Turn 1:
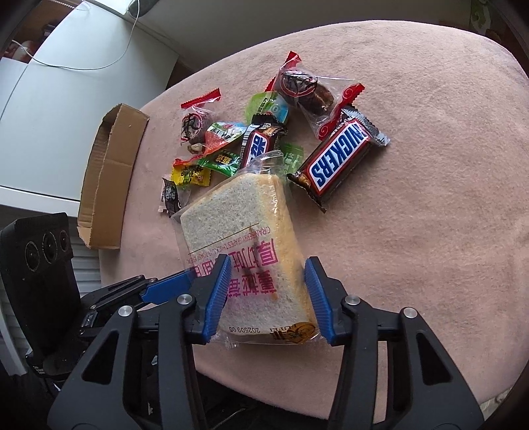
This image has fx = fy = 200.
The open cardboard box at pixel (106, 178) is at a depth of 9.8 in.
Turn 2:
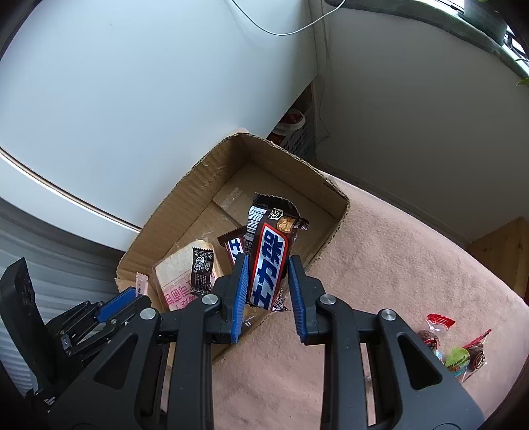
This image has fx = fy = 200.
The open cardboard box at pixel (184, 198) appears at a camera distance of 9.7 in.
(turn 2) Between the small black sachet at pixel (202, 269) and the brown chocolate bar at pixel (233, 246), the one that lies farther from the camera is the brown chocolate bar.
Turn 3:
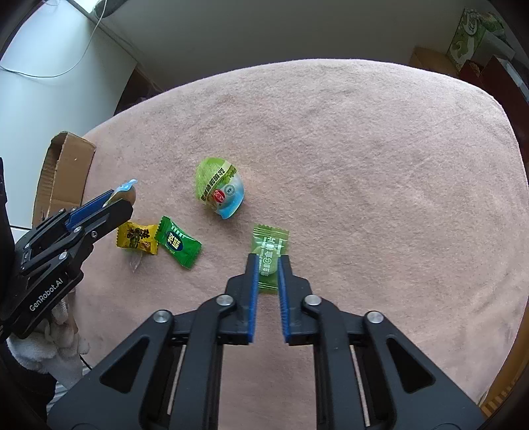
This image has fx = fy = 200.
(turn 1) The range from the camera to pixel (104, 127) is 13.2 in.
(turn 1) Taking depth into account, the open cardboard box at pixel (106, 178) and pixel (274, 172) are 11.3 in apart.
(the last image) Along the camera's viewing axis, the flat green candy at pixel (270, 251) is 5.2 in out.
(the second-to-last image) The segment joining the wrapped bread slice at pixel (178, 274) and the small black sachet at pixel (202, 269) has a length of 1.8 in.
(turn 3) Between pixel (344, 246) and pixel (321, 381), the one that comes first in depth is pixel (321, 381).
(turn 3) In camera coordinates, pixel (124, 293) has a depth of 6.7 in.
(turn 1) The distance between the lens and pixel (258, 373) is 5.6 in.
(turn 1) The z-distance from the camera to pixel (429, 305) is 3.6 in.
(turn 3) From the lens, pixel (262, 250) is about 5.3 in away.
